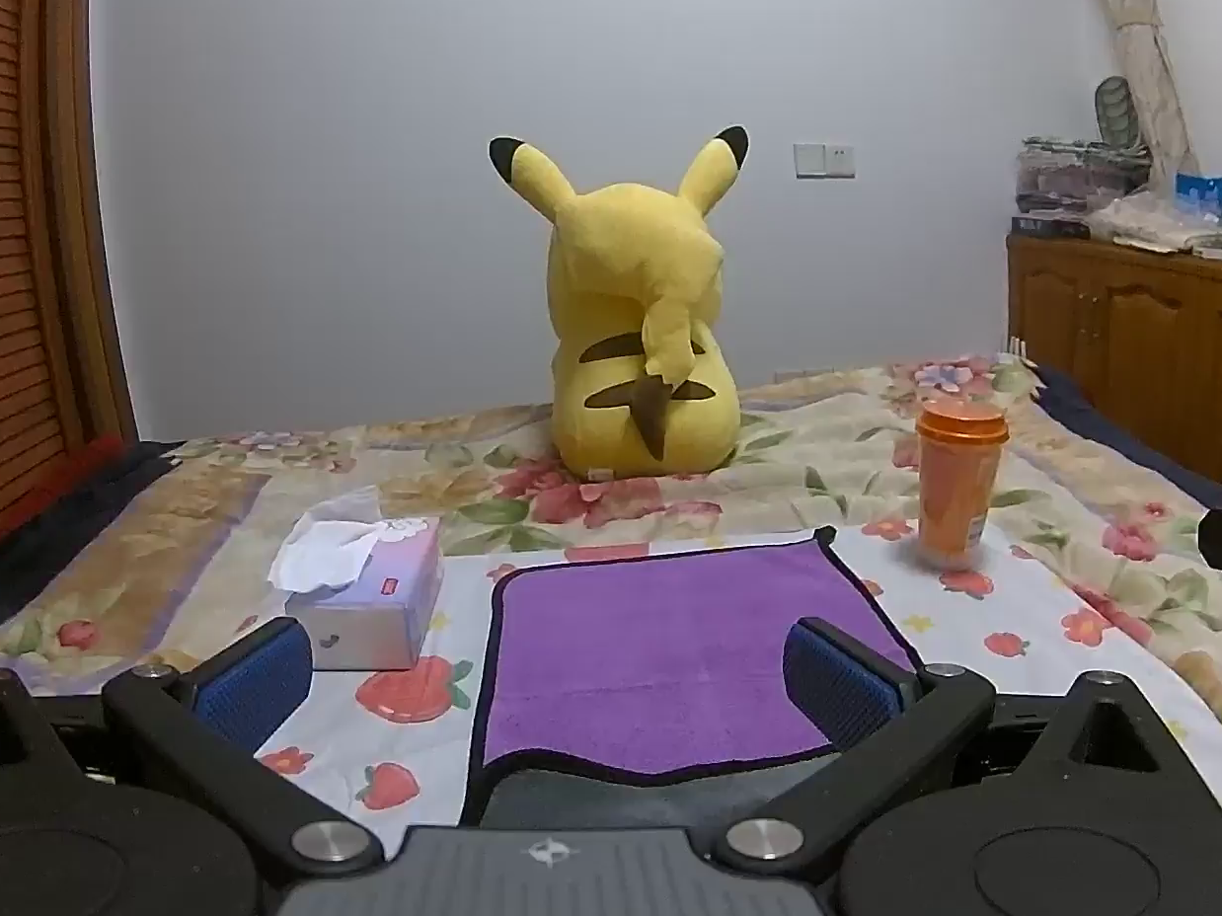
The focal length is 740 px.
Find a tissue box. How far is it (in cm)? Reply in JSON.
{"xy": [373, 624], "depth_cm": 48.8}
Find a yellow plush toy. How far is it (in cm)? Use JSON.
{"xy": [647, 397], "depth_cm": 81.9}
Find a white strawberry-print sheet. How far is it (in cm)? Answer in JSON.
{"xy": [378, 744], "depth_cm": 41.8}
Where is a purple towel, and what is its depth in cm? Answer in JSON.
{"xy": [631, 664], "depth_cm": 48.2}
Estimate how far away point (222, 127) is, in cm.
165.5
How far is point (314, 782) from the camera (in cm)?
38.3
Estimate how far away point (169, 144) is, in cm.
165.8
